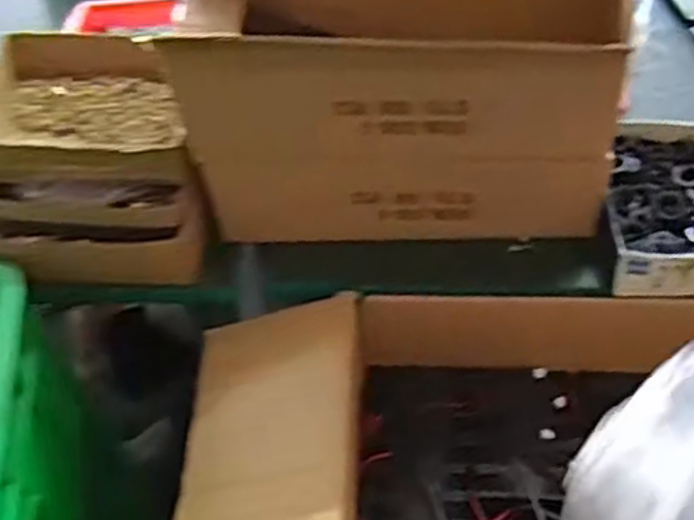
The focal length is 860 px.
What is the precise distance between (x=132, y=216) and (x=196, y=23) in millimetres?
168

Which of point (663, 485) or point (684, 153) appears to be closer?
point (663, 485)

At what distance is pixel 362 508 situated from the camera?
0.719 m

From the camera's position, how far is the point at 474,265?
2.462 ft

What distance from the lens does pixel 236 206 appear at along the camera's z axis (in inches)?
28.46

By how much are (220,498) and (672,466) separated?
0.382m

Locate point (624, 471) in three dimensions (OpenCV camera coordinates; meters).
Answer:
(0.124, 0.095, 0.377)

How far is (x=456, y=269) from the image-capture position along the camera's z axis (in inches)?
29.59

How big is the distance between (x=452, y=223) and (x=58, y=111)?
340 mm

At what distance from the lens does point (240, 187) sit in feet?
2.325

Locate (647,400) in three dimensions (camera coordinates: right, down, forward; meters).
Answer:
(0.139, 0.065, 0.390)

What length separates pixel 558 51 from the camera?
0.557 m

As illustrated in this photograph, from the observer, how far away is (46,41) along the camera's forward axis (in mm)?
766

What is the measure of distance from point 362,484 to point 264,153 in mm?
286

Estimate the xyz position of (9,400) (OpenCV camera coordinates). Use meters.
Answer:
(-0.240, 0.100, 0.630)

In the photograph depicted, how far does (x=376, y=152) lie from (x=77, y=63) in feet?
0.924

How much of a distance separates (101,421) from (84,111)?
0.390m

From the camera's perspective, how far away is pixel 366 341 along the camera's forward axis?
32.31 inches

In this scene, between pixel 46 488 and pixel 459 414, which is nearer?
pixel 46 488

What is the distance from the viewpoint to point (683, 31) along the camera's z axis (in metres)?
0.888

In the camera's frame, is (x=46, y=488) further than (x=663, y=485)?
Yes

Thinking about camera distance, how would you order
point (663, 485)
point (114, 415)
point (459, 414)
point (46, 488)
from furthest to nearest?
point (114, 415) > point (459, 414) > point (46, 488) > point (663, 485)

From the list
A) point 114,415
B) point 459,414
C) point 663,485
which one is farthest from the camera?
point 114,415
